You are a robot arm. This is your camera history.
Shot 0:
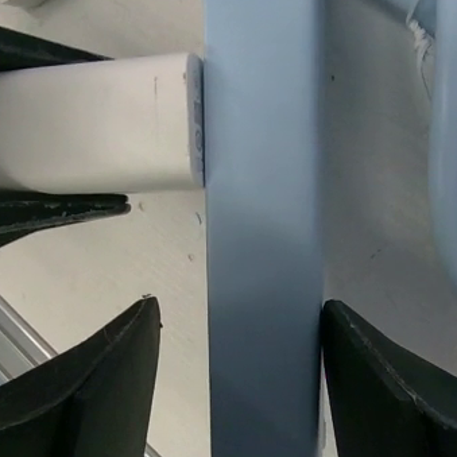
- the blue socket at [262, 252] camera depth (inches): 4.9
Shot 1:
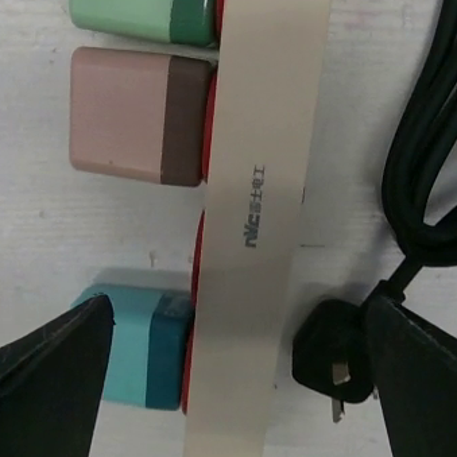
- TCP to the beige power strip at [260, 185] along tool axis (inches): 1.2
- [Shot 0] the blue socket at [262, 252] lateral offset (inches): 0.2 to the right
